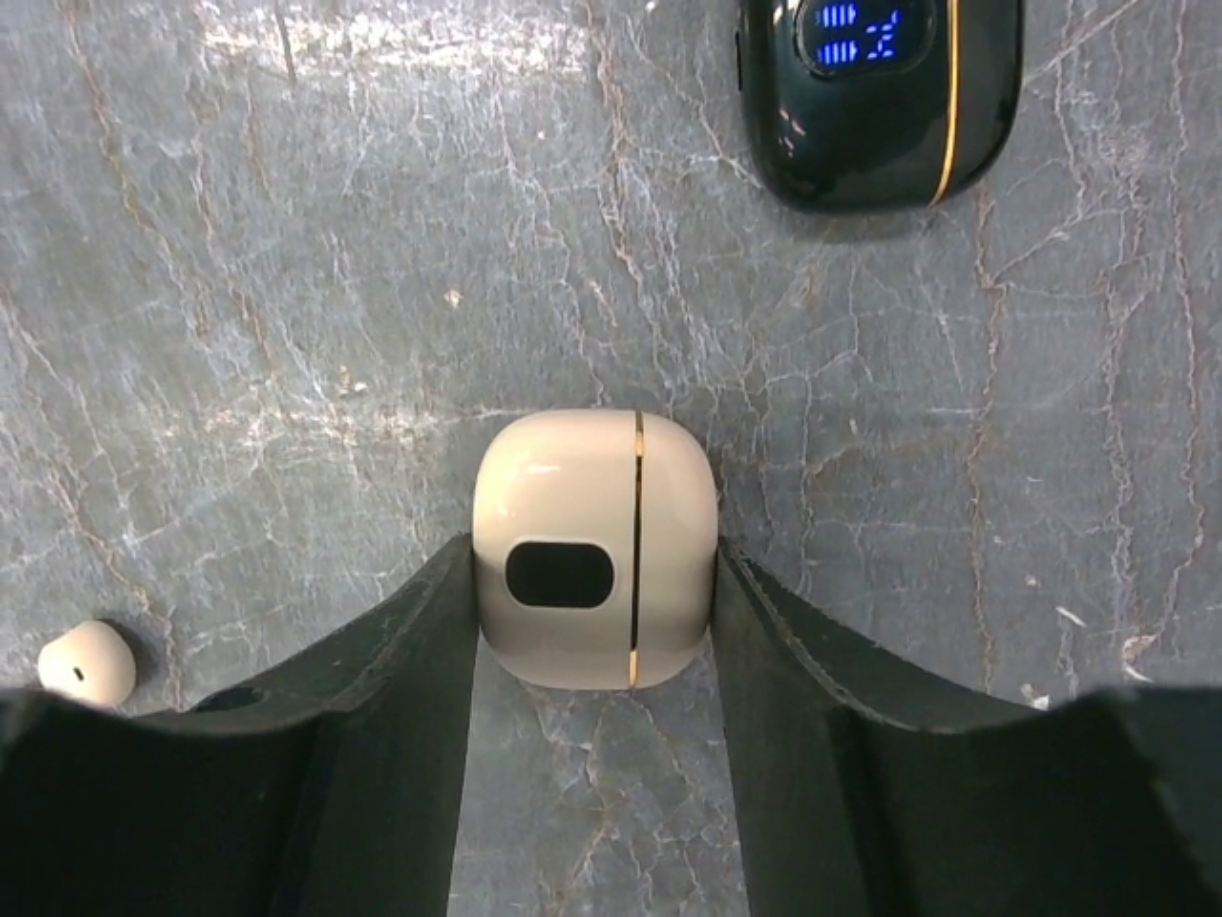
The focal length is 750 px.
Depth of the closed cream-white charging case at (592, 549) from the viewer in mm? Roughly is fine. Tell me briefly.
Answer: Maybe 128 mm.
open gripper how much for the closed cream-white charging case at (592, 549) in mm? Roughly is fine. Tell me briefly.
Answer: That'd be about 42 mm.
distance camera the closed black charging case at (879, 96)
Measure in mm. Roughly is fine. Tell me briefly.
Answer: About 115 mm from the camera.
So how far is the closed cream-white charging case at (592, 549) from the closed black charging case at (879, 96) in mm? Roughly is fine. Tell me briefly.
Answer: Best guess: 86 mm.
